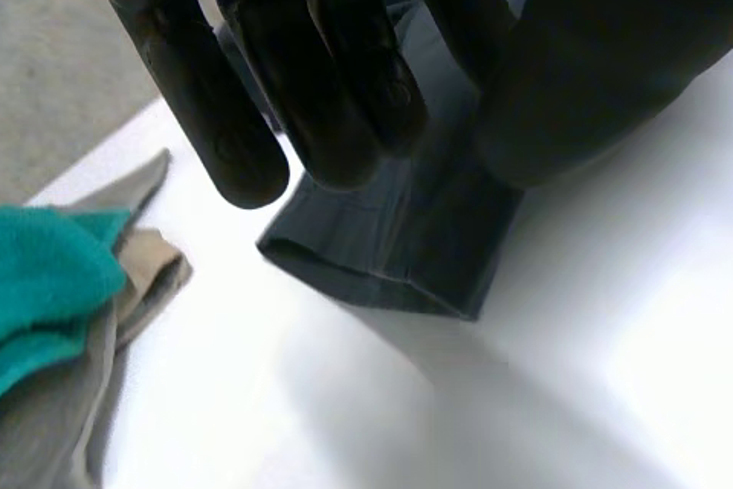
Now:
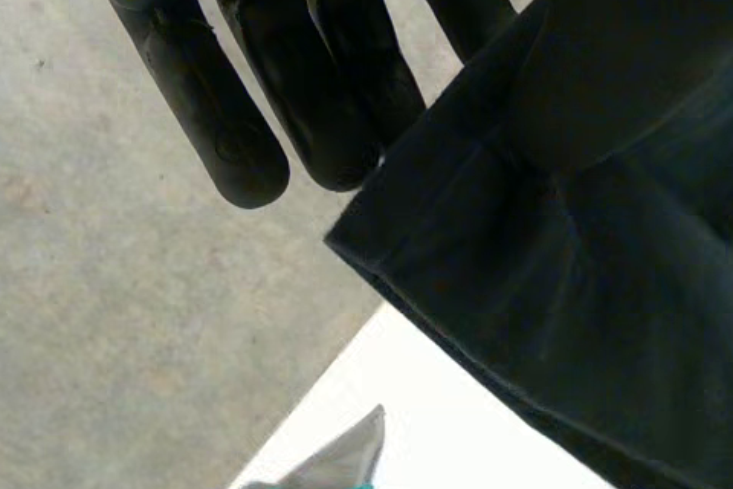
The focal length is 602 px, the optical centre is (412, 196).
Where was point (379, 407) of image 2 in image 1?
[164, 151]
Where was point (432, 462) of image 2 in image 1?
[207, 201]
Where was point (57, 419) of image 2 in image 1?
out of view
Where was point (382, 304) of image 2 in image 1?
hidden
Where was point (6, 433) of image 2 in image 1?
out of view
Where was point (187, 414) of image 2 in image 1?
out of view
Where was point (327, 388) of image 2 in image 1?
[118, 141]
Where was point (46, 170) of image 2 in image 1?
out of view
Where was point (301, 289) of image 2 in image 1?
[98, 25]
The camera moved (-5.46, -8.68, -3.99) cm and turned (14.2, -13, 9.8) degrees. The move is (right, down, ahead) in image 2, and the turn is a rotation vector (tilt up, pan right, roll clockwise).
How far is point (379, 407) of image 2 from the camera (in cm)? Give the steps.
Match in image 1: (164, 151)
Lens distortion: small
Without the rotation = (164, 151) rotated by (-14.2, 13, -9.8) degrees = (318, 329)
Shift in y = 329 - 407 = -78 px
Pixels from centre = 329 - 196 = 133 px
Depth = (focal length * move down - pixels from centre * move ahead) / shift = (602 * (-8.68) - 133 * (-3.99)) / (-78) = (-5225.36 - (-530.67)) / (-78) = -4694.69 / (-78) = 60.2 cm
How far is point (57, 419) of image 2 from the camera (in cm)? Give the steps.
Match in image 1: out of view, so can't triangulate
Depth: about 66.2 cm
